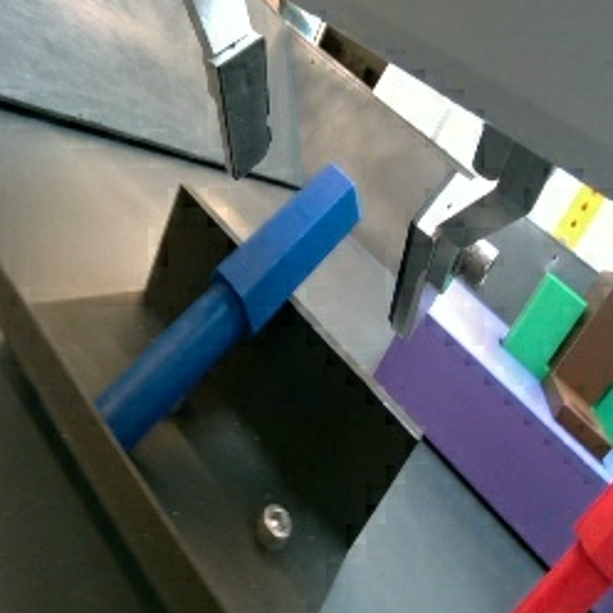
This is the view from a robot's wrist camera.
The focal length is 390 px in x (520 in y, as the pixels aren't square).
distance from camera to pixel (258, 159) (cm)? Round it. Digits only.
17
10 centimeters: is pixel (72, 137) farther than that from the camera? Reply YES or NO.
YES
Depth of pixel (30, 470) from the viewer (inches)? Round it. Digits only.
4
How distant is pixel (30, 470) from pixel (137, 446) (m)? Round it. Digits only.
0.03
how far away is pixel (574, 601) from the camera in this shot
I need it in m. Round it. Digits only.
0.16
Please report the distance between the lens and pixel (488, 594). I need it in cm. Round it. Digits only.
18
